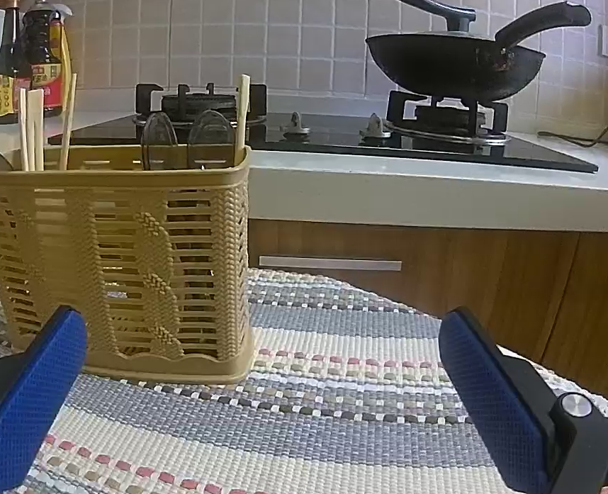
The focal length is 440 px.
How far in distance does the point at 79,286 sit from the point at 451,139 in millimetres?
535

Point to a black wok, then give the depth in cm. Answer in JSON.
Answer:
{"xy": [455, 64], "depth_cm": 55.4}

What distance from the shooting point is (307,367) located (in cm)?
29.8

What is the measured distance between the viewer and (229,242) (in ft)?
0.791

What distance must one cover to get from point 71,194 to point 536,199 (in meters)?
0.415

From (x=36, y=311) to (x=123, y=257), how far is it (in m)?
0.089

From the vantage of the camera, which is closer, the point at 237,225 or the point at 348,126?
the point at 237,225

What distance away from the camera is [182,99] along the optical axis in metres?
0.648

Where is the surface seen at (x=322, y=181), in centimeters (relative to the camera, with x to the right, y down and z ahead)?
(1.7, -6.0, 39.3)

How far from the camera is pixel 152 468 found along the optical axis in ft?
0.679

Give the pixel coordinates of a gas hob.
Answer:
(409,142)

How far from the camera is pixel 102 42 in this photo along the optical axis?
2.854 ft

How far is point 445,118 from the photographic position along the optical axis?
2.150 feet

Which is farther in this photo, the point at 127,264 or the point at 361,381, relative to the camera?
the point at 361,381

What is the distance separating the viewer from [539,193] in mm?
401

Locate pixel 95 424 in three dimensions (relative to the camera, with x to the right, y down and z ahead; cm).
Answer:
(-12.3, 11.3, 22.9)

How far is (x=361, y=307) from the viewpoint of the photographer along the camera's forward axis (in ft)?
1.204

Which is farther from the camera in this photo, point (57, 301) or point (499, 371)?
point (57, 301)

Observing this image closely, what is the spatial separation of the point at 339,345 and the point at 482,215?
202 mm
